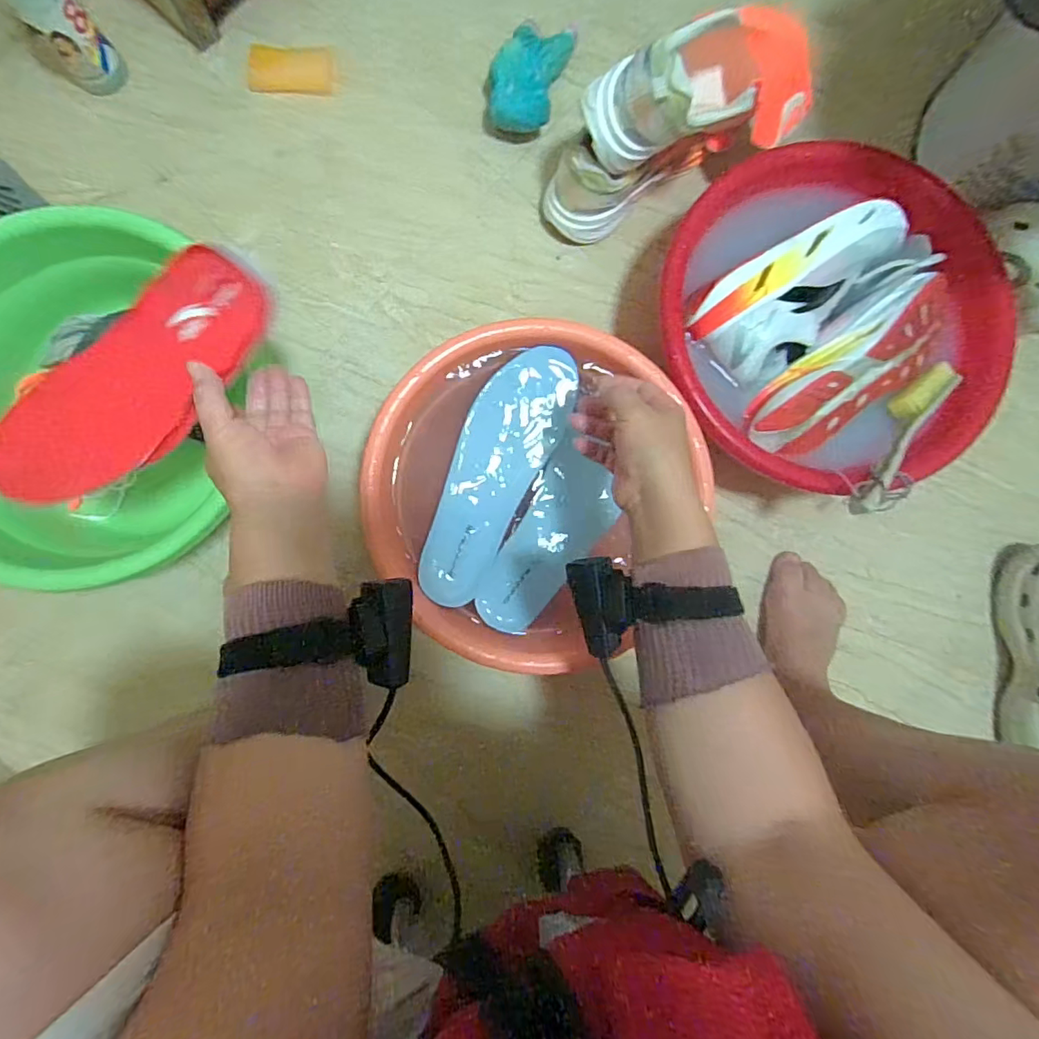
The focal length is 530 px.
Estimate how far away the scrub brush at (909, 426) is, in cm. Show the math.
Edges: (937, 363), (866, 514)
Physical size across the line of sight: about 17.0 cm
Apparent size = sqrt((937 - 866)^2 + (514 - 363)^2) = 167 px
Distance from the camera = focal length * physical size / apparent size = 530 * 17.0 / 167 = 54.0 cm
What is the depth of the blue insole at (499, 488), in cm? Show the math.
Edges: (560, 348), (423, 593)
Physical size across the line of sight: about 29.4 cm
Apparent size = sqrt((560 - 423)^2 + (593 - 348)^2) = 281 px
Distance from the camera = focal length * physical size / apparent size = 530 * 29.4 / 281 = 55.5 cm
